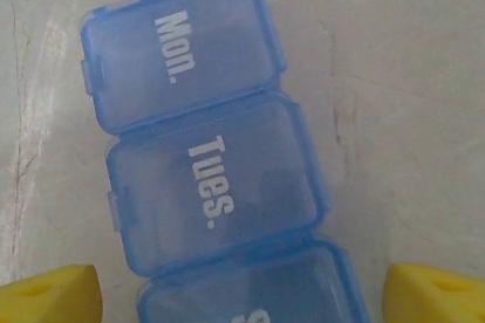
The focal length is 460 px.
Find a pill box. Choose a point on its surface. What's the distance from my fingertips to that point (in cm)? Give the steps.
Where the fingertips would meet: pixel (245, 290), depth ≈ 9.3 cm
Pill box: pixel (185, 46), depth ≈ 9.5 cm
Ahead = object depth - fingertip depth = 9.5 - 9.3 = 0.2 cm
Right of the fingertips ≈ -1.2 cm
Down from the fingertips ≈ -5.0 cm
Straight-line distance = √(ahead² + right² + down²) = √(0.2² + (-1.2)² + (-5.0)²) = 5.1 cm
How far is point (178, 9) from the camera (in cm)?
9.7
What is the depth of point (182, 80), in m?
0.09
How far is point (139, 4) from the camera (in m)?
0.10
